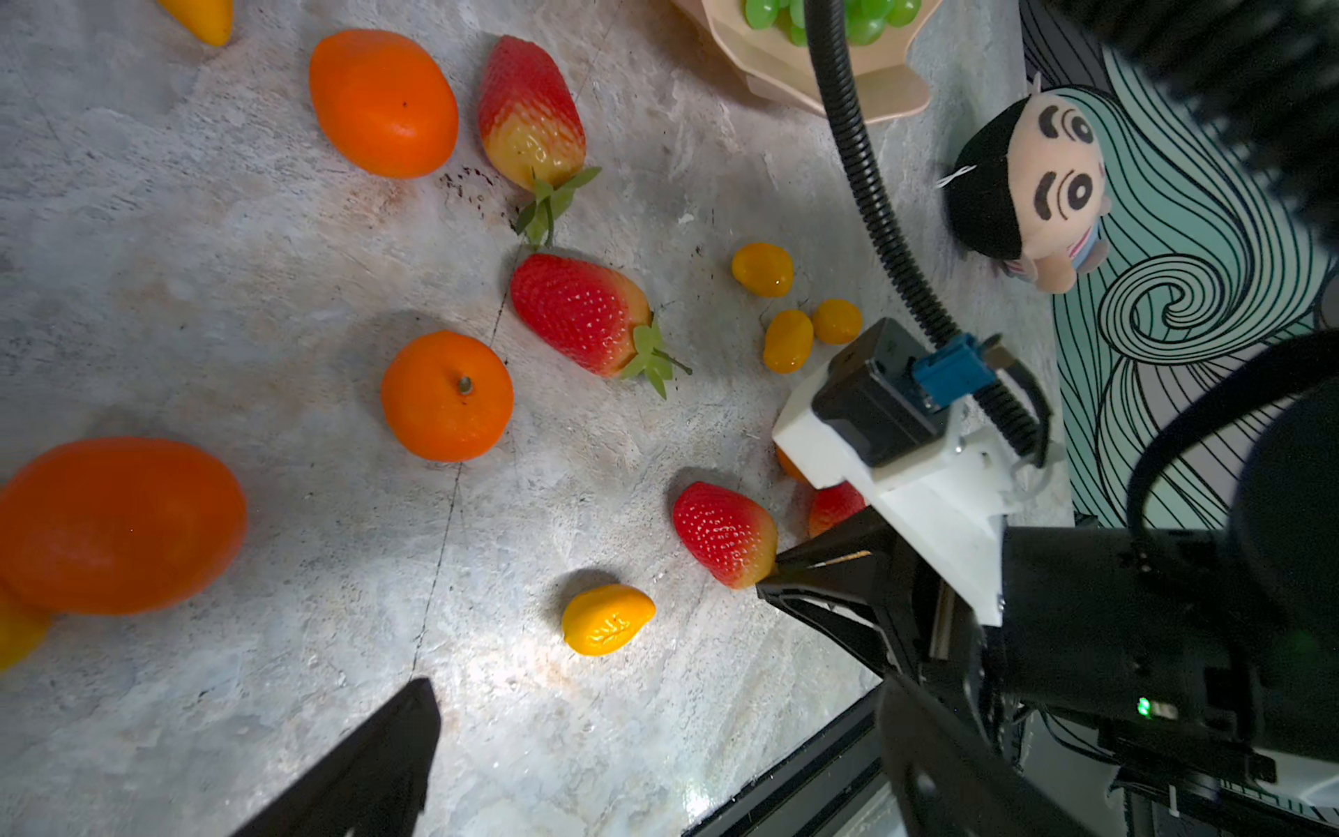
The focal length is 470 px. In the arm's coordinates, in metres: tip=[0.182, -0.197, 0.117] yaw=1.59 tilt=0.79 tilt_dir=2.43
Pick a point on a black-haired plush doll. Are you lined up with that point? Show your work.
Black-haired plush doll: at (1025, 187)
Where the gripper would land if it went straight down: (503, 586)
Gap right in the picture ≈ 0.358 m
Gap up in the picture ≈ 0.240 m
Picture right, in the arm's axes = (cos(yaw), sin(yaw)) = (cos(1.59), sin(1.59)) = (-0.019, 1.000)
Picture up, in the arm's axes = (-sin(yaw), cos(yaw)) = (-1.000, -0.019)
Move = gap right × picture right + gap up × picture up = 0.358 × (-0.019, 1.000) + 0.240 × (-1.000, -0.019) = (-0.247, 0.353) m
Goal = tip + move = (0.182, -0.197) + (-0.247, 0.353) = (-0.065, 0.156) m
Distance to move = √((-0.247)² + 0.353²) = 0.431 m
Lined up (within 0.02 m)? 0.431 ≥ 0.02, so no
